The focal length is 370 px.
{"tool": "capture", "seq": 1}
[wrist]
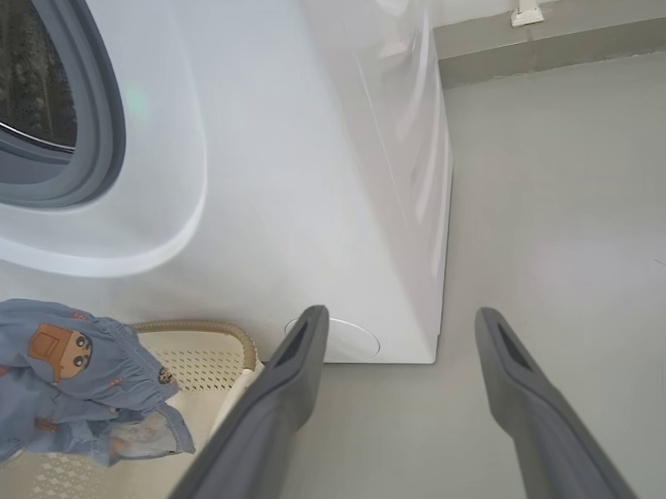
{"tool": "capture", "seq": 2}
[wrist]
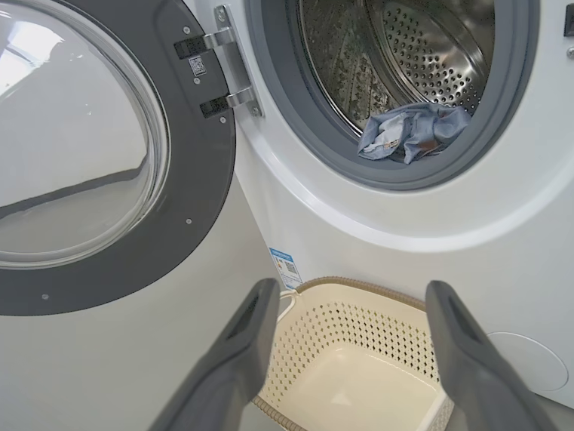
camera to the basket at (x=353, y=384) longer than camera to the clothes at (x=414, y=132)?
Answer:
Yes.
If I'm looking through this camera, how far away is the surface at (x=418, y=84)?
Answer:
64.4 cm.
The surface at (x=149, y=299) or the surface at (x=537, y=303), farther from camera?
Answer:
The surface at (x=149, y=299).
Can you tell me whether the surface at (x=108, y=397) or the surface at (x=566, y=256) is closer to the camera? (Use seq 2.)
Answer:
The surface at (x=566, y=256).
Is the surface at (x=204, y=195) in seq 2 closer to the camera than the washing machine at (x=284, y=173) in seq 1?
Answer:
No.
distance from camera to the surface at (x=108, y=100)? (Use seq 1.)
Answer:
26.2 cm.
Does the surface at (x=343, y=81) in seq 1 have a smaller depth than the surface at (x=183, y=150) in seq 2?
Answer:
Yes.
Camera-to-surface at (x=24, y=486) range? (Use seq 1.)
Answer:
41.3 cm.
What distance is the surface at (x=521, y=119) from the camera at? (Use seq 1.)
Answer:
68.3 cm.
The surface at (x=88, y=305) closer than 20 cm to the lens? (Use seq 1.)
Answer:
No.
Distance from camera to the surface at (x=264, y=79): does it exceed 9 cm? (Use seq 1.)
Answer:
Yes.
